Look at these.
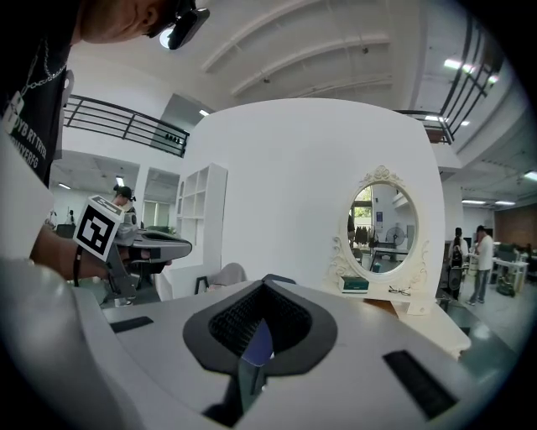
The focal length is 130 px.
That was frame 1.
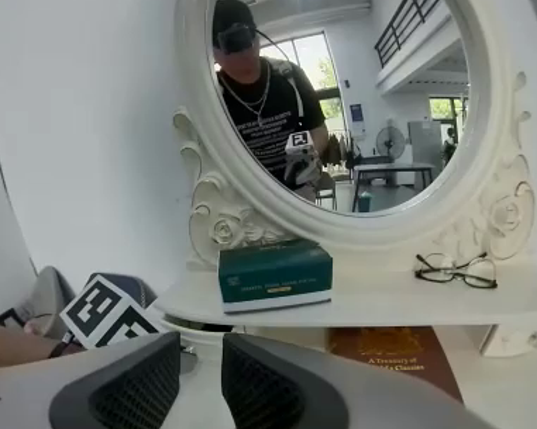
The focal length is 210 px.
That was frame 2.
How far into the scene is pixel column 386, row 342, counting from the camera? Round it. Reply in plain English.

The camera is 1 ft from pixel column 386, row 342.

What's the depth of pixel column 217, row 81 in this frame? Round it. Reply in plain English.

Looks like 1 ft.

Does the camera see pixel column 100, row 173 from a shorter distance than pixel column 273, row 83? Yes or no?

no

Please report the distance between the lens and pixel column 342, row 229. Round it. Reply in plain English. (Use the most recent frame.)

Around 1 ft.

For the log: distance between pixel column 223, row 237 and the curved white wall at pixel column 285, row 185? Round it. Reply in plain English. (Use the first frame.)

Close to 3 ft.

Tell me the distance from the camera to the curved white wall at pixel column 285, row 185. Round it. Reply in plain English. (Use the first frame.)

The curved white wall at pixel column 285, row 185 sits about 3 ft away.

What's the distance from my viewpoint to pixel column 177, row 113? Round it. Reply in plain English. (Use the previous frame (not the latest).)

It's 9 ft away.

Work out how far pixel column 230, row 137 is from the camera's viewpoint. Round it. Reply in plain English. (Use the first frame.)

Its depth is about 5 ft.

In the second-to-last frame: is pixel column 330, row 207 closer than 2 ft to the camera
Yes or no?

no

